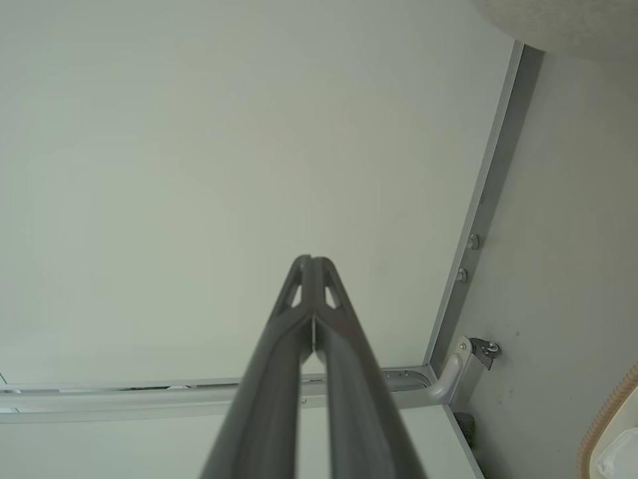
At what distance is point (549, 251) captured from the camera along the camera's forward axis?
617 mm

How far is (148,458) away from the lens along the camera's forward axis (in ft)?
2.190

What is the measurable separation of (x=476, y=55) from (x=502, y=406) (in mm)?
731

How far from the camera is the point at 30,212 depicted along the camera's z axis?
59.3 centimetres

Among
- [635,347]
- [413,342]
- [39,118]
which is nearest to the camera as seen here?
[635,347]

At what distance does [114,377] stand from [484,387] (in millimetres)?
948

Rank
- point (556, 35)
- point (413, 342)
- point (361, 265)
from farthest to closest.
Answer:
point (413, 342) → point (361, 265) → point (556, 35)

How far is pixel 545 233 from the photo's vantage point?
62.3cm

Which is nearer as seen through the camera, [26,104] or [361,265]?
[26,104]

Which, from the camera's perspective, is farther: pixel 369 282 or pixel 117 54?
pixel 369 282

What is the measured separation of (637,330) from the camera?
0.461m

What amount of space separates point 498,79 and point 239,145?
0.492 metres

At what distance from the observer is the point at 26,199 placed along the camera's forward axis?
0.580 meters

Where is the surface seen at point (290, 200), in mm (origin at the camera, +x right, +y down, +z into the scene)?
(-58, -79, 672)

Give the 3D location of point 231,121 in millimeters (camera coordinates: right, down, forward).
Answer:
(-158, -214, 583)

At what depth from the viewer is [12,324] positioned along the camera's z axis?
702 millimetres

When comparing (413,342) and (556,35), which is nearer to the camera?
(556,35)

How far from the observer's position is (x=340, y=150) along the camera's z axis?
635mm

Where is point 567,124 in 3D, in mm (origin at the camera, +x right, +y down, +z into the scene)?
(428, -198, 568)

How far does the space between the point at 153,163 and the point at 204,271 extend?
254 mm

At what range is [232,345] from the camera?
831mm

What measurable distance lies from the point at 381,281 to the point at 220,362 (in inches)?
18.66

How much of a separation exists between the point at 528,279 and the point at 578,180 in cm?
21.4
